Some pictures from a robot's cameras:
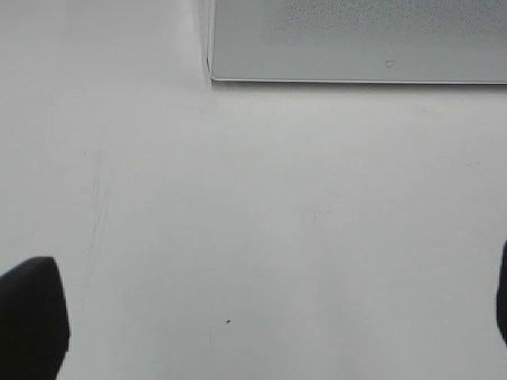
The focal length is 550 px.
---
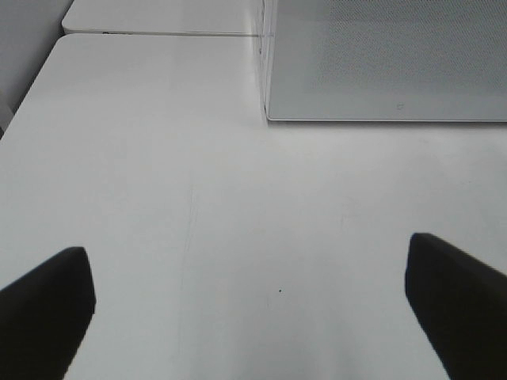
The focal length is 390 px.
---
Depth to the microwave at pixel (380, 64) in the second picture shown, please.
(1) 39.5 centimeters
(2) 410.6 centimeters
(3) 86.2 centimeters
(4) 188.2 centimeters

1

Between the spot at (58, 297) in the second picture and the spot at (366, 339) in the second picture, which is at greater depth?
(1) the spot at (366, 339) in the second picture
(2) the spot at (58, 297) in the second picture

1

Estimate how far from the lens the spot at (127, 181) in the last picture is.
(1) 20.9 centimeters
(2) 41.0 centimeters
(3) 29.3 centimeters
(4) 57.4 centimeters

2

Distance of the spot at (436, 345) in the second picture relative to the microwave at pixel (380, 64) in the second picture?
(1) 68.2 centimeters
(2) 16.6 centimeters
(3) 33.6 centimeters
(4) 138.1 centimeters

3

